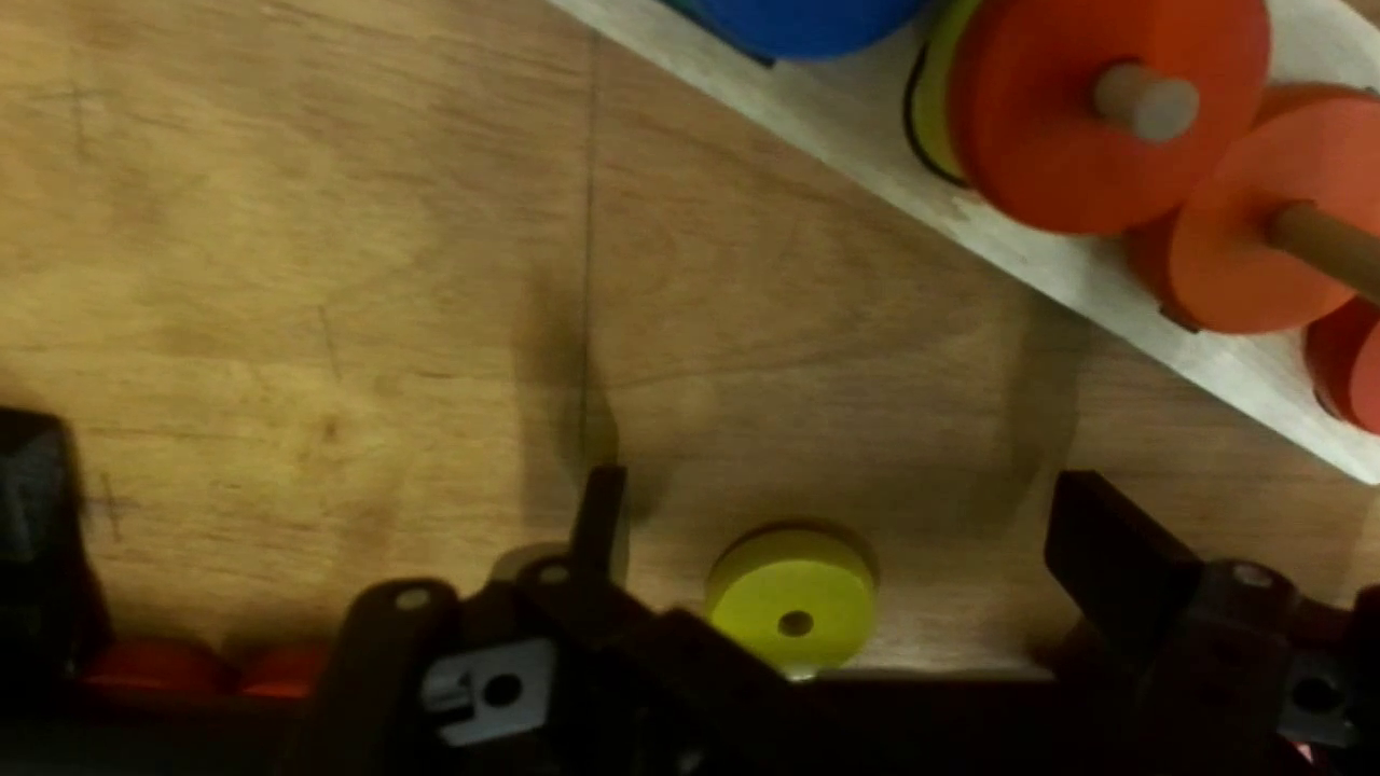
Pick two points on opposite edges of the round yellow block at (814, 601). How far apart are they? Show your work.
Physical size ≈ 3.8 cm
Edge pixels: (730, 546), (869, 638)
Size in the image = sqrt((869 - 730)^2 + (638 - 546)^2) = 167 px
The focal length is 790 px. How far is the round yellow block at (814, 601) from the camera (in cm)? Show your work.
Distance from the camera = focal length * physical size / size in the image = 790 * 3.8 / 167 = 18.0 cm
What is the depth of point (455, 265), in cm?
14.0
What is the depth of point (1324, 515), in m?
0.171
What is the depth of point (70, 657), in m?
0.173
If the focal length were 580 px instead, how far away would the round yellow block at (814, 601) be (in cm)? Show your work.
Distance from the camera = focal length * physical size / size in the image = 580 * 3.8 / 167 = 13.2 cm
